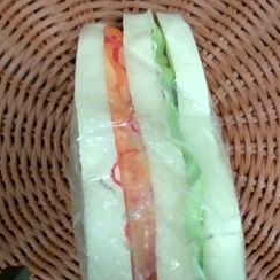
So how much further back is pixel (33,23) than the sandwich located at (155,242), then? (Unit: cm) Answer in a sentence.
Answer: I'd say 8.6 cm.
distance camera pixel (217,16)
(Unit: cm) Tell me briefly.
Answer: Maybe 20.6 cm.
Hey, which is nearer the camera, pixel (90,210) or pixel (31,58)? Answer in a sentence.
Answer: Pixel (90,210) is in front.
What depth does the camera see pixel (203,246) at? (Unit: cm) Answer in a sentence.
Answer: It's roughly 13.1 cm from the lens.
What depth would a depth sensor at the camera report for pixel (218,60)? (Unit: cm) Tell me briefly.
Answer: Approximately 20.9 cm.
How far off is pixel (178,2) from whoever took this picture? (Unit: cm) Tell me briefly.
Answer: Approximately 20.7 cm.
